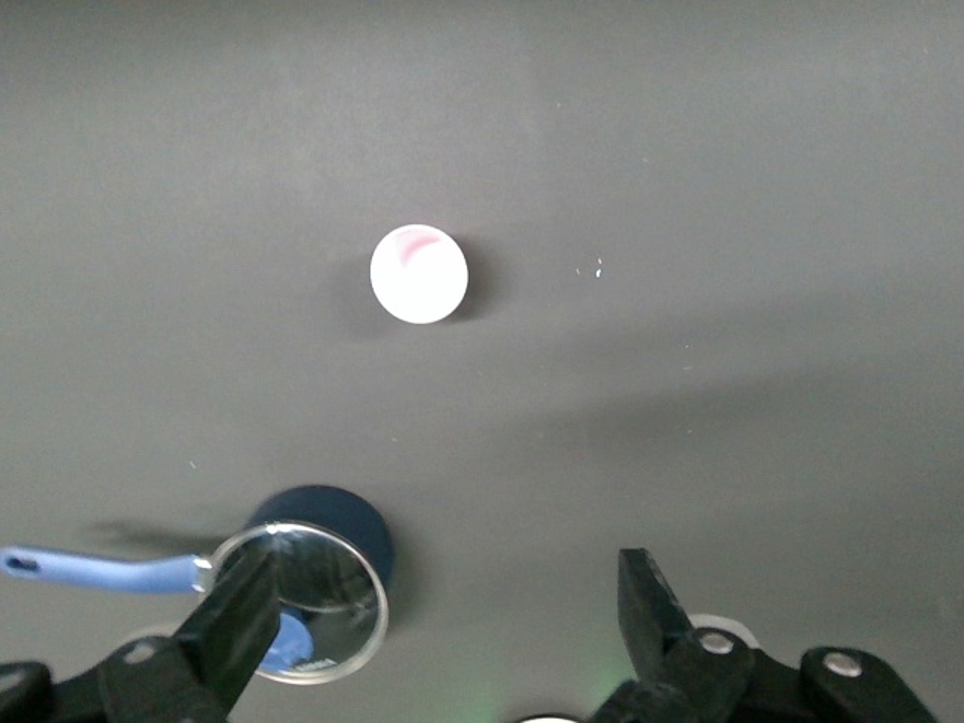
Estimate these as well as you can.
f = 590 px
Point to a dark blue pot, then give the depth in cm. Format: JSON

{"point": [324, 520], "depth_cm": 54.5}

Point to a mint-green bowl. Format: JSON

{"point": null}

